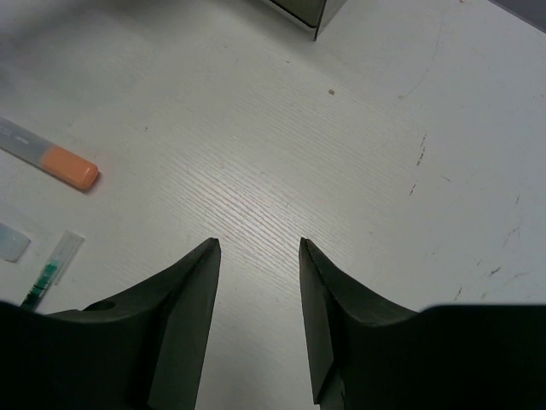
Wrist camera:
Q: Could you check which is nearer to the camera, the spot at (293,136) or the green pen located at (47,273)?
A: green pen located at (47,273)
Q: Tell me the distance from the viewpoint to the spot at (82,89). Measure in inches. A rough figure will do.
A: 13
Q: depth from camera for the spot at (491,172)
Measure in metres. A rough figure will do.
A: 0.34
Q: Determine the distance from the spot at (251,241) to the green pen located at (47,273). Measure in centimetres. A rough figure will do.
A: 17
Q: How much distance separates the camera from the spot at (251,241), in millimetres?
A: 298
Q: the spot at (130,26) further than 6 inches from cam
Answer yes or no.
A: Yes
